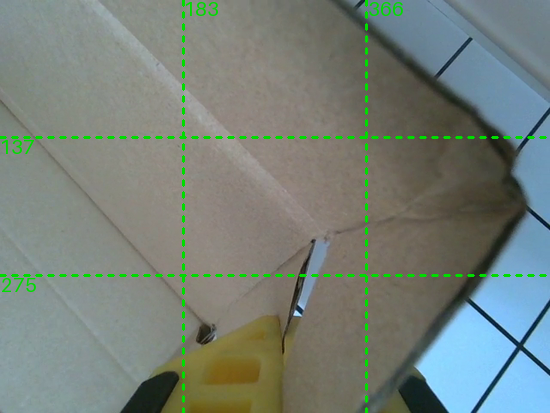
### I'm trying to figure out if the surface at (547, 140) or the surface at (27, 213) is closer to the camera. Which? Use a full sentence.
Out of the surface at (547, 140) and the surface at (27, 213), closest to the camera is the surface at (27, 213).

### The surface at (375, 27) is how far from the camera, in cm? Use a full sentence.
Along the camera's viewing axis, the surface at (375, 27) is 31.6 cm out.

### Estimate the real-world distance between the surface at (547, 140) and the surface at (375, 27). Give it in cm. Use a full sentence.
The real-world distance between the surface at (547, 140) and the surface at (375, 27) is approximately 19.0 cm.

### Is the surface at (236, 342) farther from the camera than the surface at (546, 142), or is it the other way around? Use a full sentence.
Between the surface at (236, 342) and the surface at (546, 142), the more distant from the lens is the surface at (546, 142).

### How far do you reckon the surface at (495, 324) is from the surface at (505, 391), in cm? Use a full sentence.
A straight line from the surface at (495, 324) to the surface at (505, 391) would be 5.1 cm long.

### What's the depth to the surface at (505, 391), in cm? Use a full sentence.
The distance between the lens and the surface at (505, 391) is 27.2 cm.

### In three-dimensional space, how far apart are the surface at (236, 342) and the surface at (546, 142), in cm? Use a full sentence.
The surface at (236, 342) and the surface at (546, 142) are 36.0 cm apart.

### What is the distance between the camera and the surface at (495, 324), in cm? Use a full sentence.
From the look of it, the surface at (495, 324) is 28.1 cm from the camera.

